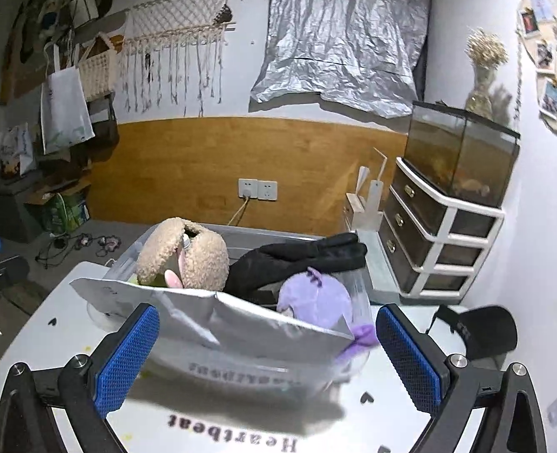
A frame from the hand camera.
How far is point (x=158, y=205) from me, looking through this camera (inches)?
Point (x=158, y=205) sits about 47.0 in away.
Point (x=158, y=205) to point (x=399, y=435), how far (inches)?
Close to 51.3 in.
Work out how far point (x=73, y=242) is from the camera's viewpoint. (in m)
It's about 1.050 m away.
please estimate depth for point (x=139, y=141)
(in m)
It's roughly 1.040 m from the lens.
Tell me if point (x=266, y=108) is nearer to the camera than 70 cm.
no
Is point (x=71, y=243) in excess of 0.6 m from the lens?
yes
